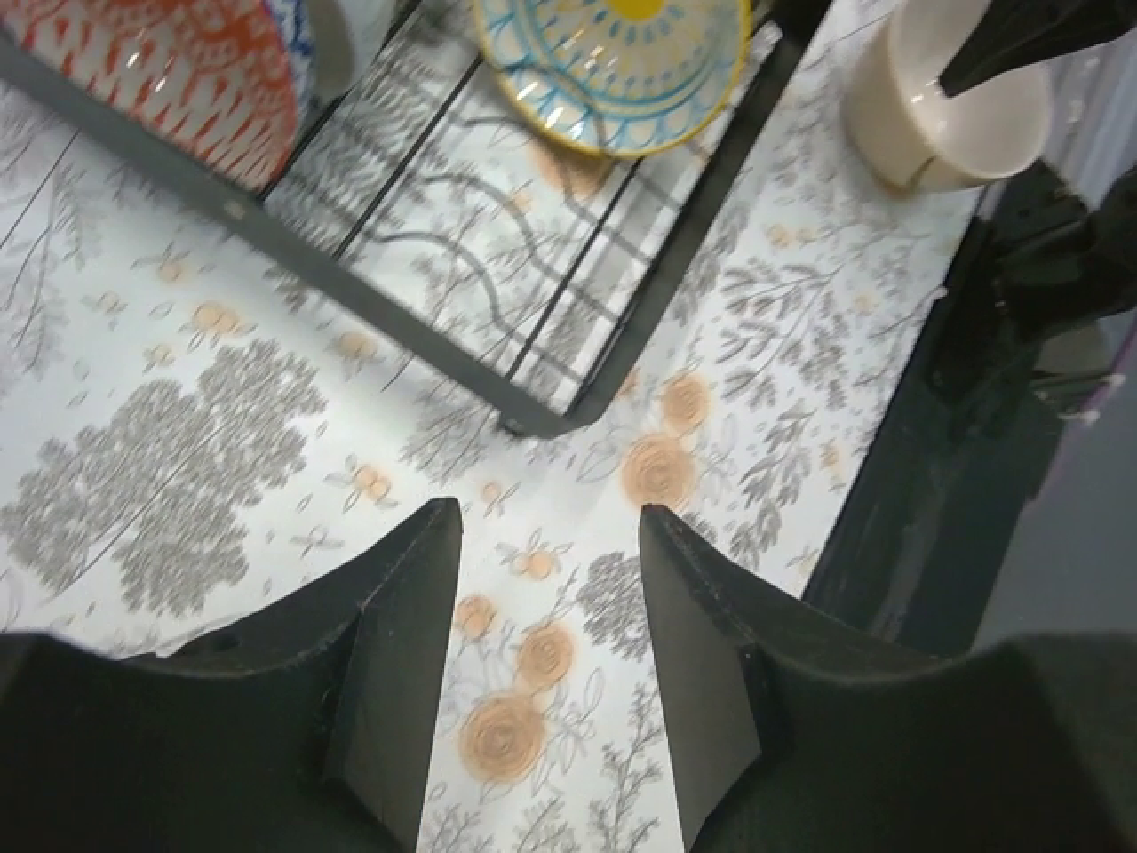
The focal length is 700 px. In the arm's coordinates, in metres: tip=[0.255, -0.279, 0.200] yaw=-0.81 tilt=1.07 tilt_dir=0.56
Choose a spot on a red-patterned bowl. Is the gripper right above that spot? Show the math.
Red-patterned bowl: at (196, 70)
Spot straight below the gripper: (417, 531)
Offset right in the image ~ -0.092 m
Offset up in the image ~ 0.151 m
Image right, in the arm's axes = (cos(yaw), sin(yaw)) = (cos(-0.81), sin(-0.81)) = (0.689, -0.724)
Image up, in the arm's axes = (-sin(yaw), cos(yaw)) = (0.724, 0.689)
Move = offset right * image right + offset up * image up = -0.092 * (0.689, -0.724) + 0.151 * (0.724, 0.689) = (0.046, 0.171) m
Target = tip + move = (0.255, -0.279) + (0.046, 0.171) = (0.301, -0.108) m
Distance to move = sqrt(0.046**2 + 0.171**2) = 0.177 m
Lined up (within 0.02 m)? 0.177 >= 0.02, so no
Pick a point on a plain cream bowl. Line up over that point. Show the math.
Plain cream bowl: at (926, 141)
Spot straight below the gripper: (417, 531)
Offset right in the image ~ 0.250 m
Offset up in the image ~ 0.206 m
Image right, in the arm's axes = (cos(yaw), sin(yaw)) = (cos(-0.81), sin(-0.81)) = (0.689, -0.724)
Image up, in the arm's axes = (-sin(yaw), cos(yaw)) = (0.724, 0.689)
Move = offset right * image right + offset up * image up = 0.250 * (0.689, -0.724) + 0.206 * (0.724, 0.689) = (0.321, -0.039) m
Target = tip + move = (0.255, -0.279) + (0.321, -0.039) = (0.576, -0.318) m
Distance to move = sqrt(0.321**2 + (-0.039)**2) = 0.323 m
Lined up before the move (within 0.02 m)? 0.323 >= 0.02, so no
